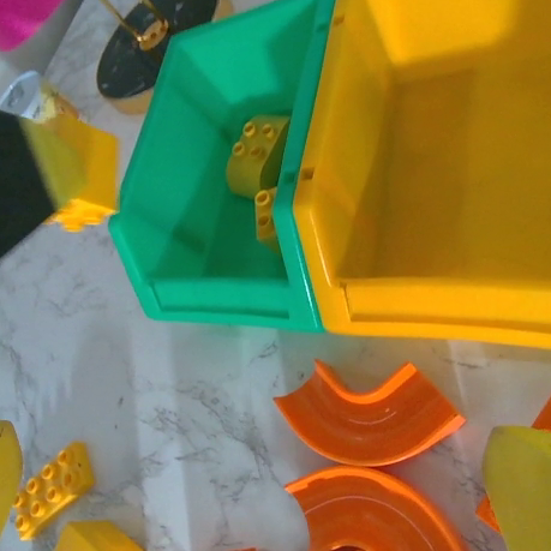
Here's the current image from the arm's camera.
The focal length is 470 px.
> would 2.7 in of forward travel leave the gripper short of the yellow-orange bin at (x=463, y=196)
Yes.
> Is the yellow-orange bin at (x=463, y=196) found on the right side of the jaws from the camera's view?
Yes.
